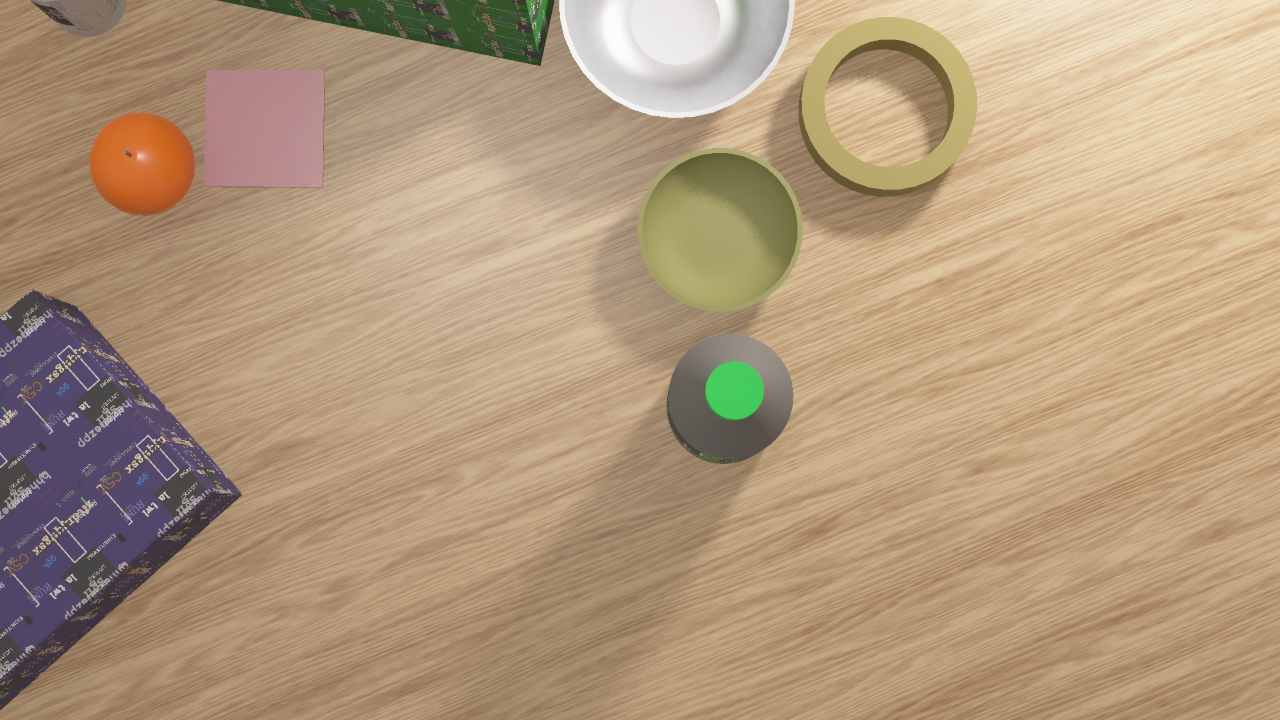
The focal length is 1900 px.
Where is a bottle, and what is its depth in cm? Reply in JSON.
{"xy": [729, 398], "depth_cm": 98.0}
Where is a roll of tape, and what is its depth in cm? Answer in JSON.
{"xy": [922, 50], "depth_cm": 111.5}
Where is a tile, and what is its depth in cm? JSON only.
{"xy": [264, 128], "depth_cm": 113.0}
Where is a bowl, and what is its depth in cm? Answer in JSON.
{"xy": [720, 229], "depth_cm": 112.2}
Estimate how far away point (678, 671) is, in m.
1.104
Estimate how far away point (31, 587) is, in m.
1.024
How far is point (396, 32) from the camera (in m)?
1.124
